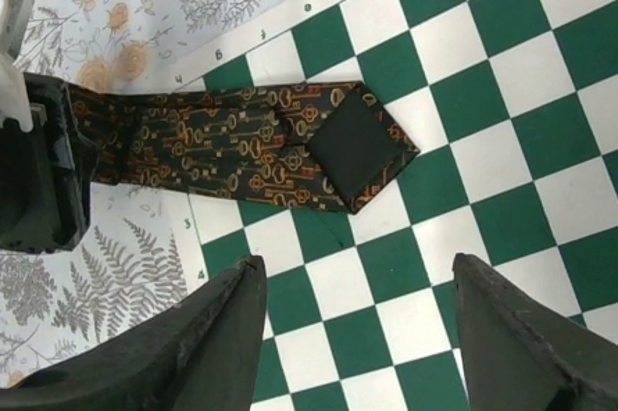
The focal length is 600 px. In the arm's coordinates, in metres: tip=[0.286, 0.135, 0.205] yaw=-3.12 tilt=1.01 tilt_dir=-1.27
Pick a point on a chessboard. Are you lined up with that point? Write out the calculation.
Chessboard: at (496, 22)
Going straight down, the gripper lands at: (508, 252)
Error right in the image ≈ -0.003 m
Error up in the image ≈ 0.129 m
Image right, in the arm's axes = (cos(yaw), sin(yaw)) = (cos(-3.12), sin(-3.12)) = (-1.000, -0.022)
Image up, in the arm's axes = (-sin(yaw), cos(yaw)) = (0.022, -1.000)
Move = error right · image right + error up · image up = -0.003 · (-1.000, -0.022) + 0.129 · (0.022, -1.000) = (0.006, -0.129) m
Target = tip + move = (0.286, 0.135) + (0.006, -0.129) = (0.292, 0.006) m
Length of the move = √(0.006² + (-0.129)²) = 0.129 m
Lined up (within 0.02 m)? 0.129 ≥ 0.02, so no
